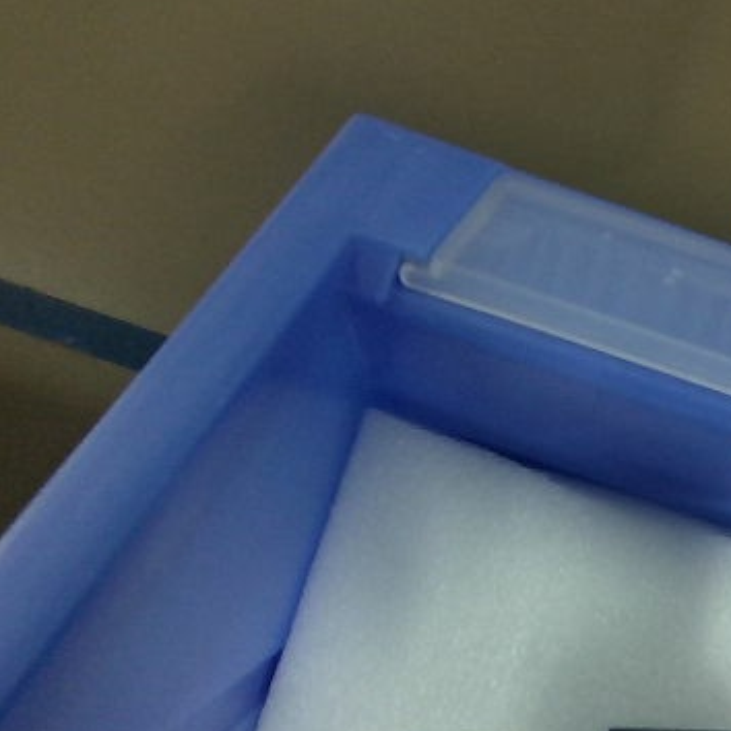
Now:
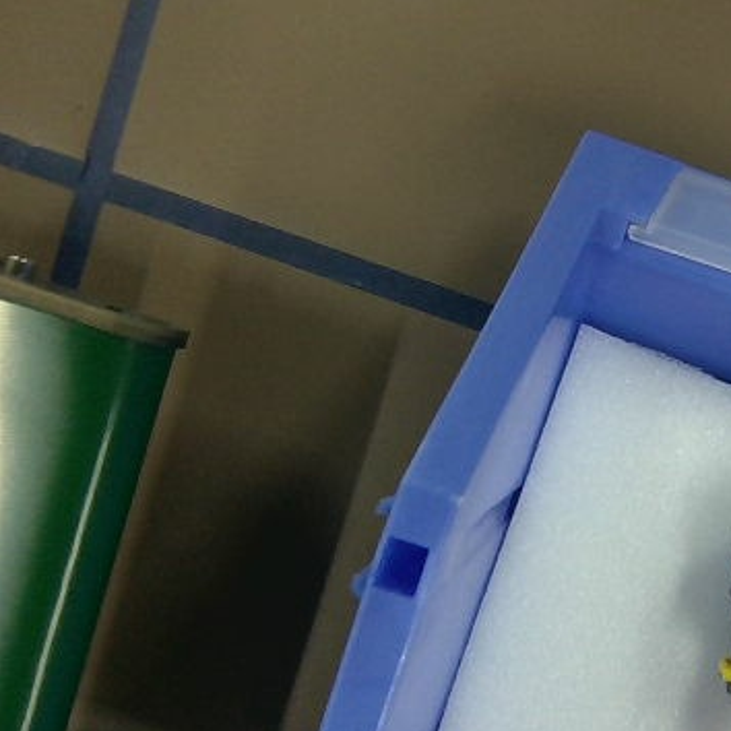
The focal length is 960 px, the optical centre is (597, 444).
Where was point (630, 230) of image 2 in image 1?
[403, 271]
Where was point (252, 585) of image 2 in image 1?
out of view
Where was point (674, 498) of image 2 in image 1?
[510, 669]
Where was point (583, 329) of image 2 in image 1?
[370, 415]
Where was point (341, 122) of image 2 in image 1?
[44, 112]
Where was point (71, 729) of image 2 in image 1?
out of view
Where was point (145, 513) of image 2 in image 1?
out of view
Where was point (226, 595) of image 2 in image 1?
out of view
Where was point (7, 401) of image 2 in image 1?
out of view
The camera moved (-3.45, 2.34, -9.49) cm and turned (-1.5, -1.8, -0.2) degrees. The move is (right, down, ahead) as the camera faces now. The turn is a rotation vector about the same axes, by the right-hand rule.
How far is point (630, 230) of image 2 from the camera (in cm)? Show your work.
Same point in image 1: (403, 271)
Lens distortion: small
Without the rotation = (403, 271) rotated by (1.5, 1.8, 0.2) degrees = (434, 245)
Disparity in x = 434 − 630 = -196 px
Pixels from centre = 434 − 597 = -163 px
Depth = (focal length × move right − pixels from centre × move ahead) / disparity = (960 × (-3.45) − (-163) × (-9.49)) / (-196) = (-3312 − 1546.87) / (-196) = -4858.87 / (-196) = 24.8 cm
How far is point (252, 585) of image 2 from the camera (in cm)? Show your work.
Same point in image 1: out of view, so can't triangulate
Estimated depth ≈ 32.4 cm
